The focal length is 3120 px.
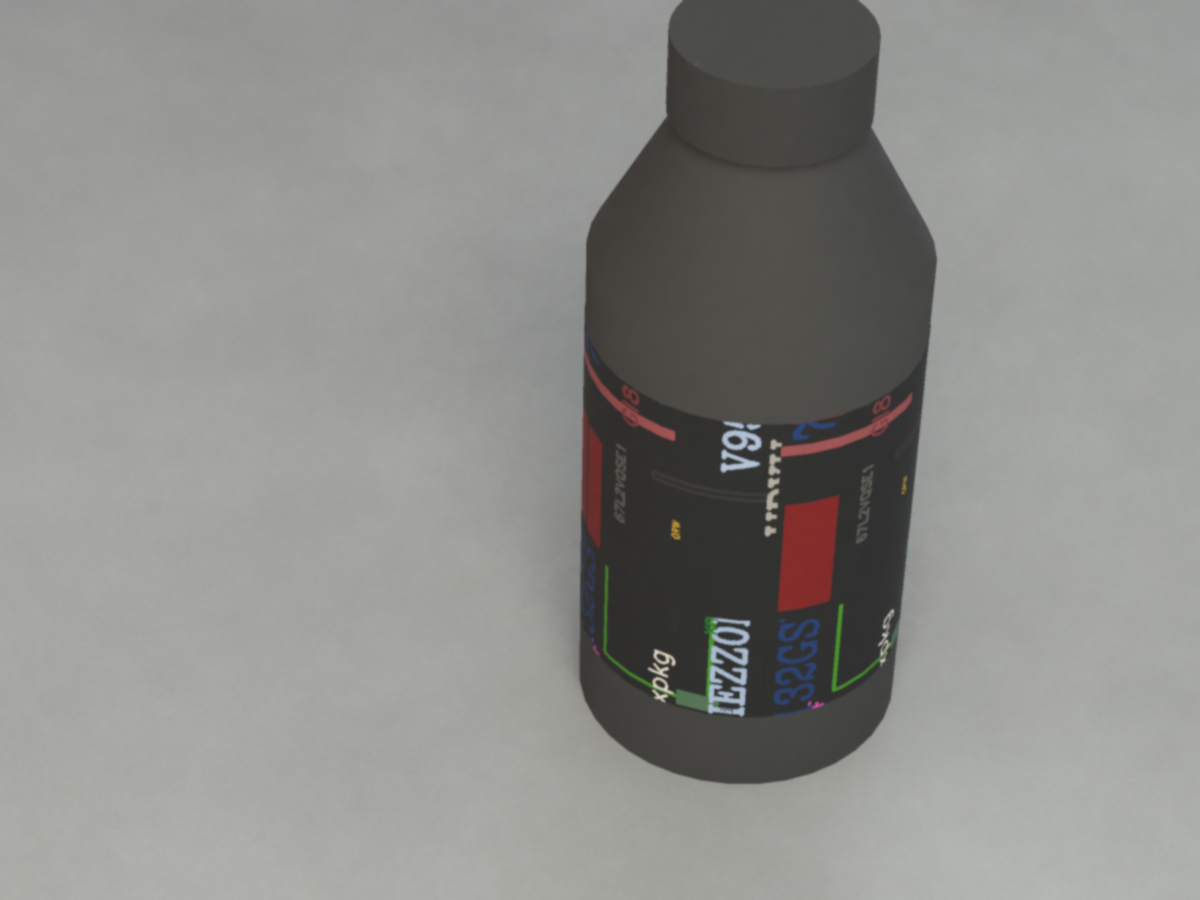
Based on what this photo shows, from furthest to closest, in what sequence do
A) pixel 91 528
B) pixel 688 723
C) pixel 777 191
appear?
pixel 91 528
pixel 688 723
pixel 777 191

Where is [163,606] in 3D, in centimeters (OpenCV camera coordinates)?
(-7.4, 2.7, 52.9)

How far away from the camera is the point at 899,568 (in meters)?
0.490

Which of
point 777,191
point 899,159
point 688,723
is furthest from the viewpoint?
point 899,159

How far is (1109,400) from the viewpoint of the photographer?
577 mm

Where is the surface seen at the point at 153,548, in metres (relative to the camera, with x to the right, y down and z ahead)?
(-0.077, 0.017, 0.541)

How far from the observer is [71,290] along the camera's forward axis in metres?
0.598

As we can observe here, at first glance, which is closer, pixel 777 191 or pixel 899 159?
pixel 777 191

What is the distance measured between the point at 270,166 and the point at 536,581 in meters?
0.137

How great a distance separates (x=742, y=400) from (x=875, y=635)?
0.060m

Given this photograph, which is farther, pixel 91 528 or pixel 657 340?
pixel 91 528

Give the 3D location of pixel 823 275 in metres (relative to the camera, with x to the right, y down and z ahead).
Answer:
(0.032, -0.025, 0.443)

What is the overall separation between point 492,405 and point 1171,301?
134mm

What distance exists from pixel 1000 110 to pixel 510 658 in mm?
195

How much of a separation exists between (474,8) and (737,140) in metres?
0.254

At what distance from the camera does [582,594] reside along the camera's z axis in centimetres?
50.2

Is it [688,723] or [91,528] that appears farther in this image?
[91,528]

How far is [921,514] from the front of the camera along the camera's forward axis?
0.551 metres

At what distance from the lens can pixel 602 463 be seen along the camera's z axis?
1.556 ft

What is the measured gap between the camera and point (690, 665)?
0.484 metres

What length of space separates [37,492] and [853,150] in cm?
18.0

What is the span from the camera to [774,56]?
43.5cm

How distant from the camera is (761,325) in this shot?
443 millimetres
